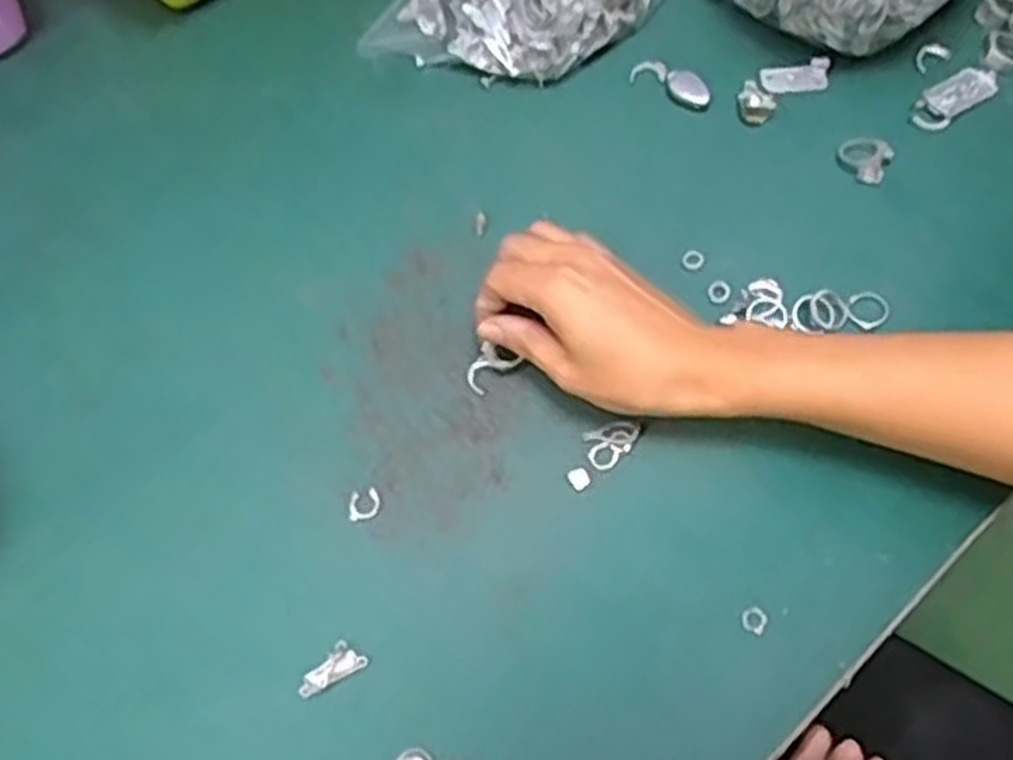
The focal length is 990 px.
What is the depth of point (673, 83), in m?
0.571
